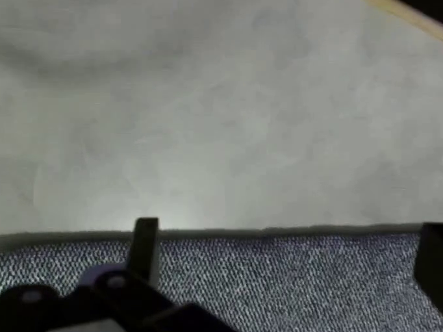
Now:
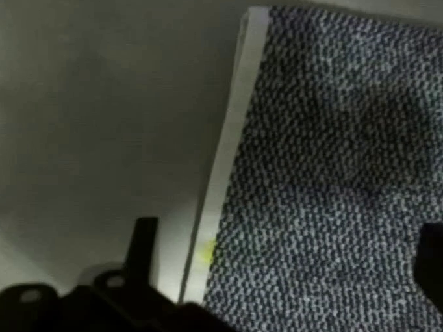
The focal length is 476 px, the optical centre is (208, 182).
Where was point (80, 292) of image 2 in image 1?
on the gripper
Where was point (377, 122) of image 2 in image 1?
hidden
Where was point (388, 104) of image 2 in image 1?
hidden
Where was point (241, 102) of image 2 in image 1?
out of view
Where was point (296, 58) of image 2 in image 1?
hidden
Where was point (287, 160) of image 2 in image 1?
out of view
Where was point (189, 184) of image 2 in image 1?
out of view
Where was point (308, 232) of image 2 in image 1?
out of view
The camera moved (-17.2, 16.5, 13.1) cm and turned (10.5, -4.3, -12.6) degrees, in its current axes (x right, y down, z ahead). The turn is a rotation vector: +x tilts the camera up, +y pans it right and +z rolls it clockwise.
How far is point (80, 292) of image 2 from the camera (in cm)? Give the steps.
Match in image 1: it moves with the camera, so can't triangulate
Depth by eye ≈ 11.8 cm
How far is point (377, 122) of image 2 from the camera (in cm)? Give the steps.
Match in image 1: hidden, so can't triangulate
Depth by eye ≈ 20.2 cm
